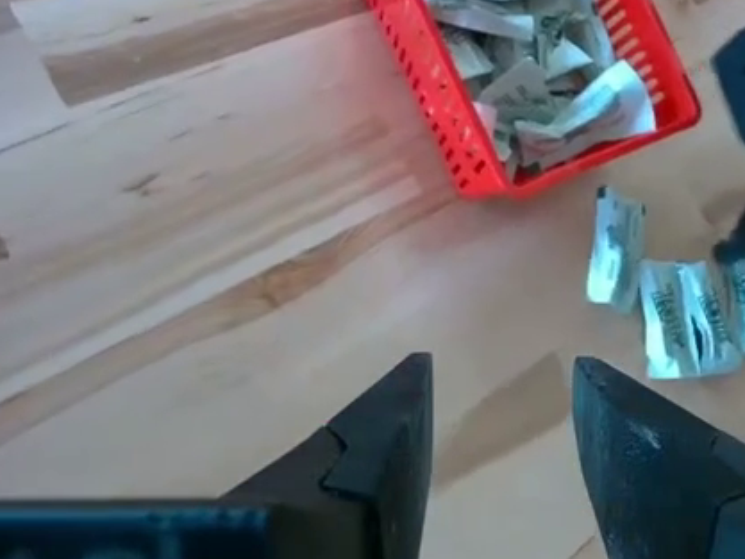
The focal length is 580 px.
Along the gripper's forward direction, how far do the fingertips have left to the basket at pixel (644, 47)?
Around 0.194 meters.

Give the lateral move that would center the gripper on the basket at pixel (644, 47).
0.077 meters to the right.

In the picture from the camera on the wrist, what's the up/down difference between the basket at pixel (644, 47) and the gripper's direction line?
0.068 meters up.

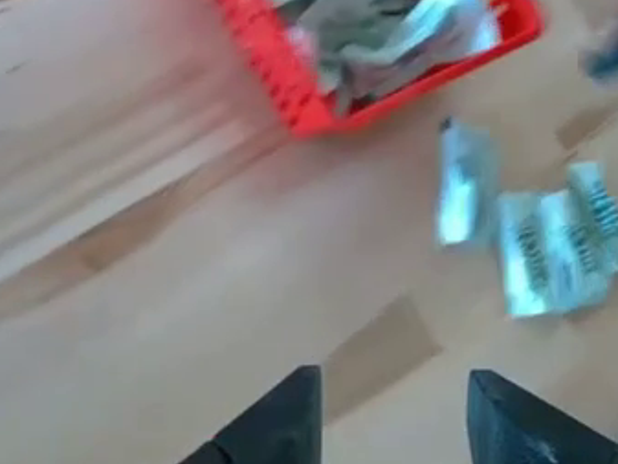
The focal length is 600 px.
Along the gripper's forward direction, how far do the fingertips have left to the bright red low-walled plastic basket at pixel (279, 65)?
Around 0.144 meters.

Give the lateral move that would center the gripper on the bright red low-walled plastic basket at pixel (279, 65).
0.036 meters to the left.

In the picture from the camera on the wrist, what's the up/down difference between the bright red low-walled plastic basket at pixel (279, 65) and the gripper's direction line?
0.061 meters up.

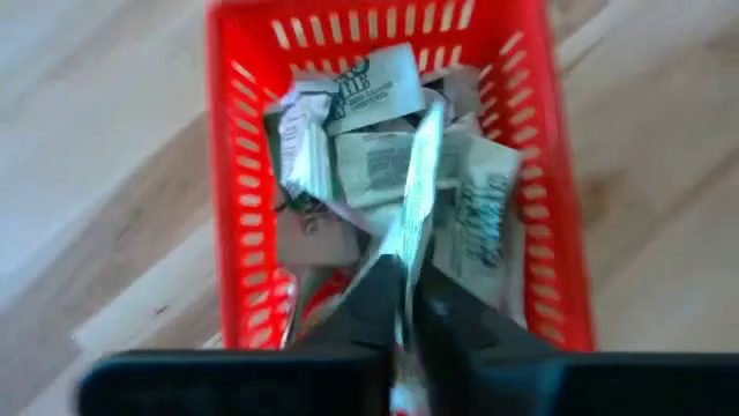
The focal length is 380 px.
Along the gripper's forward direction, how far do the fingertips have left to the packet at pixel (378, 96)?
Around 0.041 meters.

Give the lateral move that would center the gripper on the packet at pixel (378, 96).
0.008 meters to the left.

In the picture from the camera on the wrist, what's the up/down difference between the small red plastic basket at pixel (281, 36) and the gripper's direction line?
0.069 meters up.

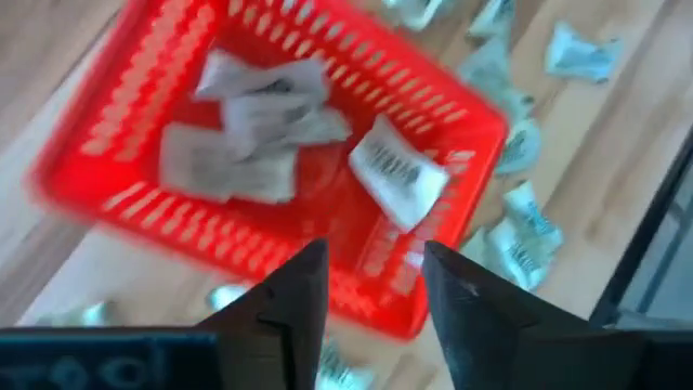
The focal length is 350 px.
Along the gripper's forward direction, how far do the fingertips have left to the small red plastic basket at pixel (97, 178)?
Around 0.030 meters.

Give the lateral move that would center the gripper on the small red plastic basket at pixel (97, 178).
0.106 meters to the left.

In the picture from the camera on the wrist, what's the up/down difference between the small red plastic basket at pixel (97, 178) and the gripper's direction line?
0.017 meters up.

